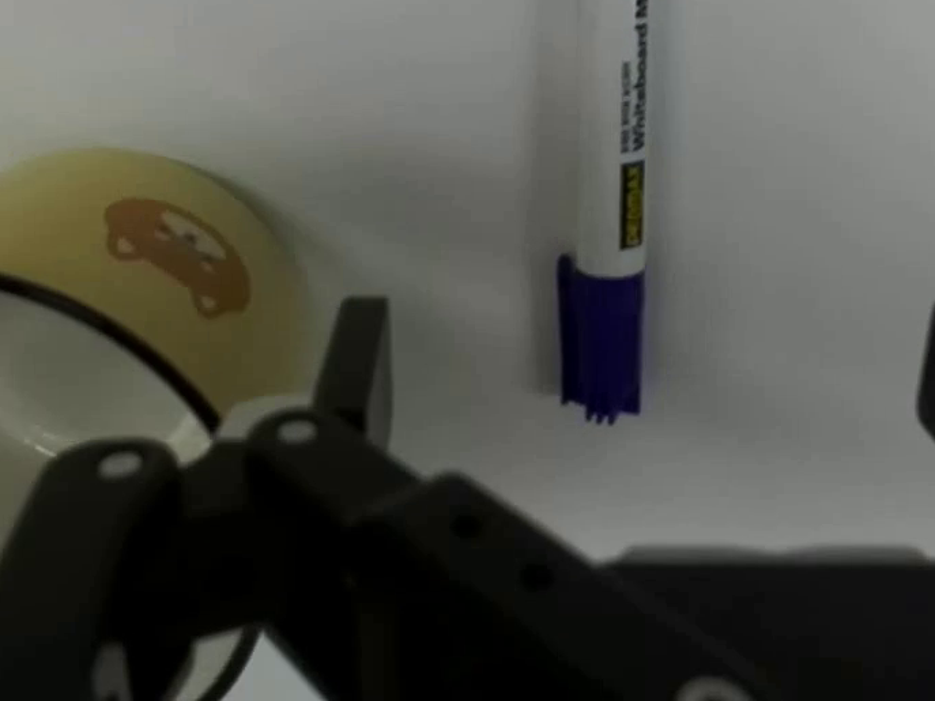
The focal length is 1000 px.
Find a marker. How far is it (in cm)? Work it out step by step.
Pixel: (600, 274)
Edge pixels: (578, 117), (650, 120)
Apparent size = sqrt((650 - 578)^2 + (120 - 117)^2) = 72 px
Real size ≈ 1.5 cm
Distance from the camera = focal length * real size / apparent size = 1000 * 1.5 / 72 = 20.8 cm
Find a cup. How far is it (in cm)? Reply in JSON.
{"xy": [68, 308], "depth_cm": 14.2}
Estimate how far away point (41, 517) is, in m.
0.100
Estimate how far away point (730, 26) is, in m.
0.216
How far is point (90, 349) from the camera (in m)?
0.230
